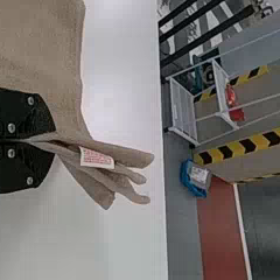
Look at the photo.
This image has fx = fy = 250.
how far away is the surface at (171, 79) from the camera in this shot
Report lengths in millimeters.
Around 2340 mm.

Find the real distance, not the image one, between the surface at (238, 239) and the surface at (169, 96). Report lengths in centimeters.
Somewhere around 166.9 cm.

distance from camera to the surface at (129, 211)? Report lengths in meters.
The depth is 0.389 m.

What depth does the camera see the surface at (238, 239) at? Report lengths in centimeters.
Roughly 264.9 cm from the viewpoint.

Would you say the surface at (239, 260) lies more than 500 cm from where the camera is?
No

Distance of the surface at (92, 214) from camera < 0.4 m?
Yes

